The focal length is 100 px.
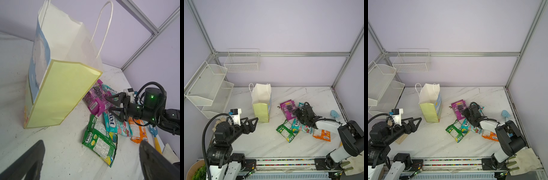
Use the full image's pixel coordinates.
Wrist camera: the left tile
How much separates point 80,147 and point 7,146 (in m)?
0.215

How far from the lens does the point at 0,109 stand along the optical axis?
315 mm

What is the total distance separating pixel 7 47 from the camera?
0.442 metres

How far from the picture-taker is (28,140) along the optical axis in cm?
30.9

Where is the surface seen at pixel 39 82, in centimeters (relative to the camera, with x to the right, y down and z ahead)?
(-9.0, -1.2, 18.4)

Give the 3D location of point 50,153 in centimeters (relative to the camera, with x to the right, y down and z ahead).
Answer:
(-12.2, 18.3, 31.9)

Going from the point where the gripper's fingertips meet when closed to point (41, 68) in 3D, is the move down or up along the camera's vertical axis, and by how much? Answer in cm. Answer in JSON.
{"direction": "up", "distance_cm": 8.2}

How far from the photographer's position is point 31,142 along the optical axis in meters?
0.310

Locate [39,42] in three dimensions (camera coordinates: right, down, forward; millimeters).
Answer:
(-86, -77, 176)

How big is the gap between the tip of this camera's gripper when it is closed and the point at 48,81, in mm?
131

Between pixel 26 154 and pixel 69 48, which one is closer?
pixel 26 154

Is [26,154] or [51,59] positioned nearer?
[26,154]

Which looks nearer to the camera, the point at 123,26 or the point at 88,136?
the point at 88,136

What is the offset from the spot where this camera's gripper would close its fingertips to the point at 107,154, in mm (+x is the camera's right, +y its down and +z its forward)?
(62, 178, 285)

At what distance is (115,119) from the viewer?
19.54 inches

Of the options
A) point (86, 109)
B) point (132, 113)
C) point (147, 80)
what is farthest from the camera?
point (147, 80)

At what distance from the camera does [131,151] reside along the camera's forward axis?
0.488m

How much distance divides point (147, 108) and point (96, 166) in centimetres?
27.1

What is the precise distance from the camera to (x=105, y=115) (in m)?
0.501

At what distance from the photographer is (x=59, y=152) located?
333mm

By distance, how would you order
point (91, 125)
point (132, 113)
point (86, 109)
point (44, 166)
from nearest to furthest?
point (44, 166) → point (132, 113) → point (91, 125) → point (86, 109)

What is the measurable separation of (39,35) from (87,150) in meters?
0.370

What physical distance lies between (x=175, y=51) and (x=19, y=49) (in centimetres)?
96.1

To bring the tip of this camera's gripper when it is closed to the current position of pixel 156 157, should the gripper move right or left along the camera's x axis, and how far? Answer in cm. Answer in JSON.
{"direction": "right", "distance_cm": 4.4}

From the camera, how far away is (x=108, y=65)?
34.19 inches

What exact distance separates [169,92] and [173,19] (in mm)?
494

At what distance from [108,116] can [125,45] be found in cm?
58.6
